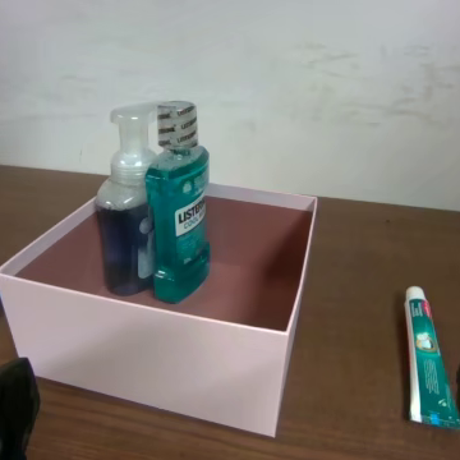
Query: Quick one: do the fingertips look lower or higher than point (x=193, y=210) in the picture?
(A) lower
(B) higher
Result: A
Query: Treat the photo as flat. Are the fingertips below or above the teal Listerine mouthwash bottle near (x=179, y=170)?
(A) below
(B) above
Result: A
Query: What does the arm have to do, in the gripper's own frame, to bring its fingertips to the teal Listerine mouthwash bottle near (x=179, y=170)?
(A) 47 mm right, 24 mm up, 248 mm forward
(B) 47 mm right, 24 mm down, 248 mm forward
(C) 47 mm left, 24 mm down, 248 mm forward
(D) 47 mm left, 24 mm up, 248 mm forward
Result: C
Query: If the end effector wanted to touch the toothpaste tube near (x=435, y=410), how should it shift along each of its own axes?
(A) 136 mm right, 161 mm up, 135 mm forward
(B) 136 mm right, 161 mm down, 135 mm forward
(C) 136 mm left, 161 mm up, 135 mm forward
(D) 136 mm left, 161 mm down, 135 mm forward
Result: B
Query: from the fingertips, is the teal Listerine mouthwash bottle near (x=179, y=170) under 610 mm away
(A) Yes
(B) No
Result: A
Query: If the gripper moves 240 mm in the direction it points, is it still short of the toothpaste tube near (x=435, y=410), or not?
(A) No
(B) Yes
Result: A
